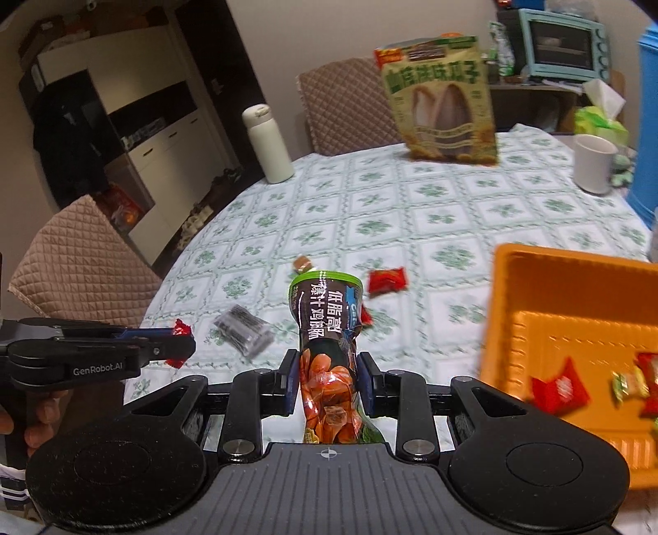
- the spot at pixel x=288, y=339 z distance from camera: 0.34 m.
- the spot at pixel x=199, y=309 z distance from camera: 0.43 m.
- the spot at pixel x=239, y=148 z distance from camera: 3.06 m.
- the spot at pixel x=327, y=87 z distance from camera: 1.06 m.
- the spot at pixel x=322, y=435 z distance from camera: 0.11 m.
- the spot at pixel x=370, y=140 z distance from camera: 1.18 m.
